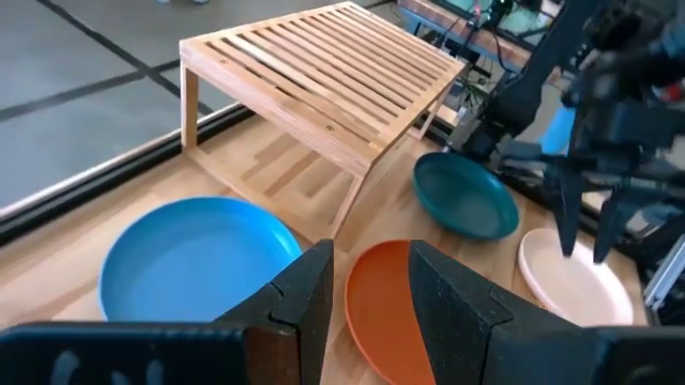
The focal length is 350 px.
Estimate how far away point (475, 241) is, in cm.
56.3
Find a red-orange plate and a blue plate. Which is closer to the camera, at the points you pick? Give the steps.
Red-orange plate: at (379, 308), depth ≈ 41.9 cm
Blue plate: at (465, 197), depth ≈ 63.0 cm
Depths: 41.9 < 63.0
Closer to the camera: red-orange plate
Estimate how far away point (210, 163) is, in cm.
49.0
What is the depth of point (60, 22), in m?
2.02
